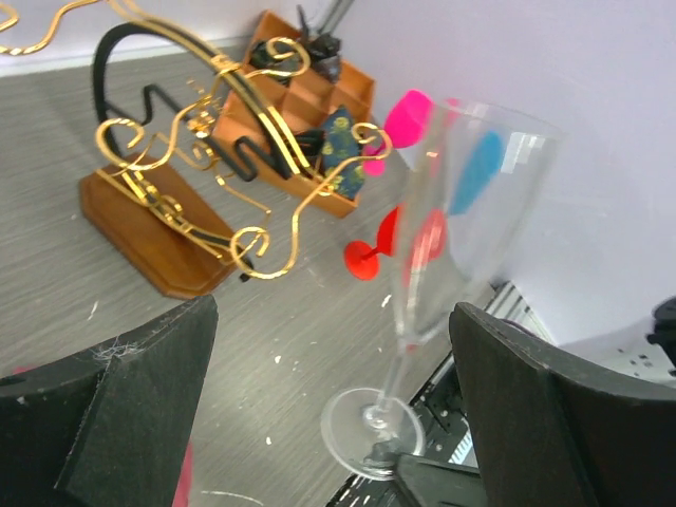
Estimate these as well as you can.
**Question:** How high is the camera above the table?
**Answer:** About 54.8 cm

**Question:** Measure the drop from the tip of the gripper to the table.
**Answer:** About 42.5 cm

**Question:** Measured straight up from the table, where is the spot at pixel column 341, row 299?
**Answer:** About 0.0 cm

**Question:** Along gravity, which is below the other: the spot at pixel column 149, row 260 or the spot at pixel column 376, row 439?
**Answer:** The spot at pixel column 149, row 260

